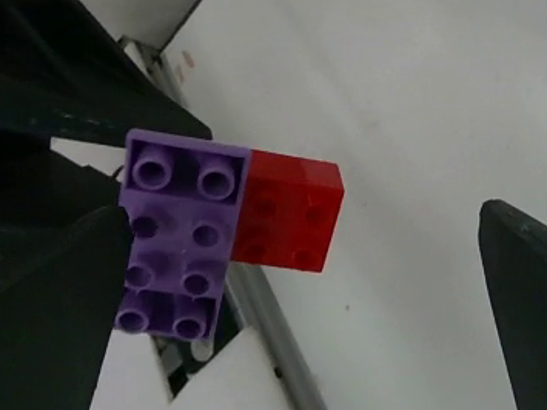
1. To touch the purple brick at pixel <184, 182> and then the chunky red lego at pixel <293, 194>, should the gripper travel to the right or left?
right
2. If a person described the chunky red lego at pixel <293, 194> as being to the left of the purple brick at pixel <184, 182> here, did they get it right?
no
